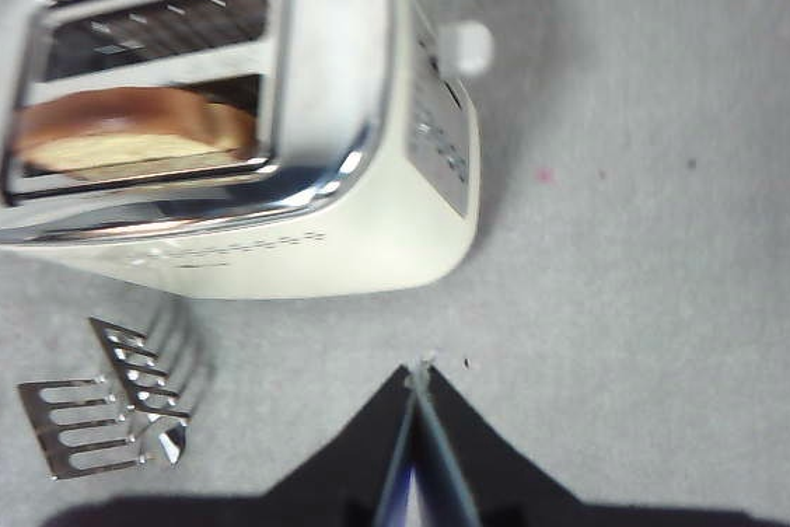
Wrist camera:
Lateral offset, tool tip to the toaster?
[A] right by 2.3 inches
[B] left by 2.3 inches
[B]
How far must the end effector move forward until its tips are level with the toaster?
[A] 7.2 inches
[B] 12.4 inches
[C] 21.6 inches
[A]
wrist cam says up or down from the gripper axis for the toaster?
[A] up
[B] down
[A]
